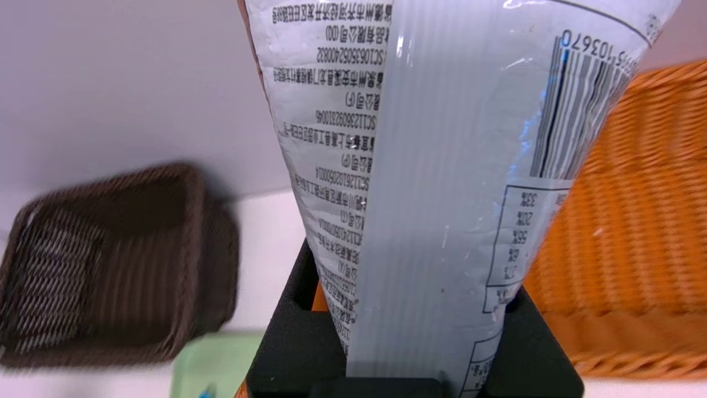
Which object has the greater depth, pixel (619, 282) or pixel (184, 201)? Pixel (184, 201)
What is the depth value of pixel (157, 40)? 271 mm
Report the depth value at pixel (268, 126). 350 mm
